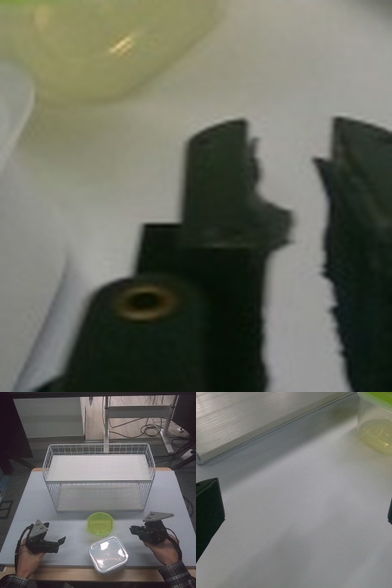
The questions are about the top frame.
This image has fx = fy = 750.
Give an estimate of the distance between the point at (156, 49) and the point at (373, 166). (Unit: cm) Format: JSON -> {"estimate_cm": 14.0}
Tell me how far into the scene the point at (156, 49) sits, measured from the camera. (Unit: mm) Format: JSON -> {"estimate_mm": 222}
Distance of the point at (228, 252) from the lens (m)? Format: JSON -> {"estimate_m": 0.080}
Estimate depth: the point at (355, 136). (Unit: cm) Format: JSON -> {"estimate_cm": 10.4}
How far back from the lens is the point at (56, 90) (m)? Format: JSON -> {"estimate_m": 0.221}
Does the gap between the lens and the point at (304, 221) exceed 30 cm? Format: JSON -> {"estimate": false}
